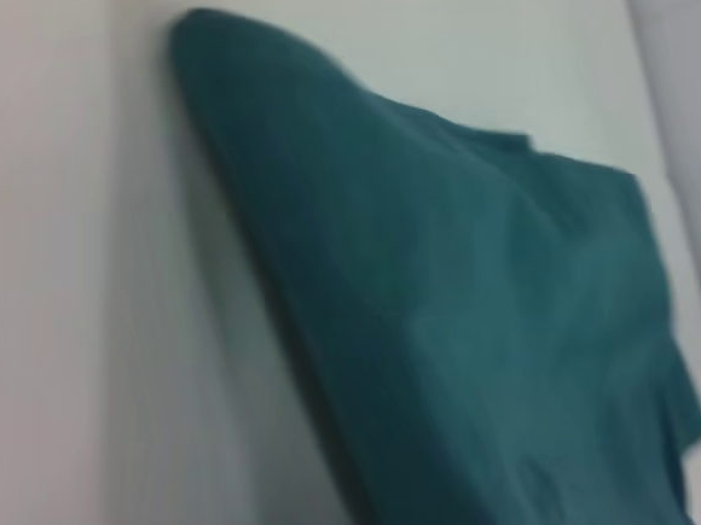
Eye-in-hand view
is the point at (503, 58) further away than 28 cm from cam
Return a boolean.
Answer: True
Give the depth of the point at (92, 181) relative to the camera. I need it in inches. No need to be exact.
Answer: 7 in
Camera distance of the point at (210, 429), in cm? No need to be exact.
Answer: 18 cm
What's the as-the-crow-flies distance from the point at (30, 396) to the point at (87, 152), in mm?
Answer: 61 mm
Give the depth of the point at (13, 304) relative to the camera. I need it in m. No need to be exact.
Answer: 0.15 m
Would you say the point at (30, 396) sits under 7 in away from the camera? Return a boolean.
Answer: True
